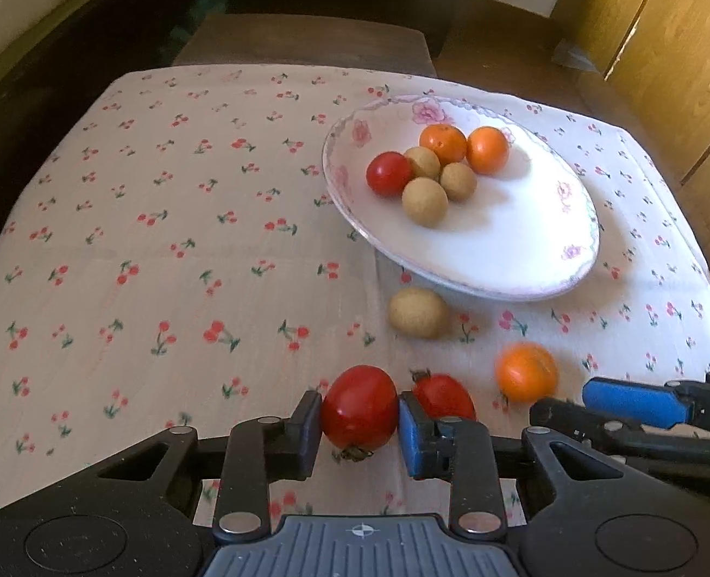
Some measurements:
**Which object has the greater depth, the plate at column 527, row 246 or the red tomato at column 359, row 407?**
the plate

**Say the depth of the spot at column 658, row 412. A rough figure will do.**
14 centimeters

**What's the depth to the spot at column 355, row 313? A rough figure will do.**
21 centimeters

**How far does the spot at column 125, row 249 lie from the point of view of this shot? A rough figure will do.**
21 centimeters

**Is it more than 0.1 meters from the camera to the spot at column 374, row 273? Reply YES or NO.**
YES

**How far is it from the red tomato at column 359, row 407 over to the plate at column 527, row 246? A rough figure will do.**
17 centimeters

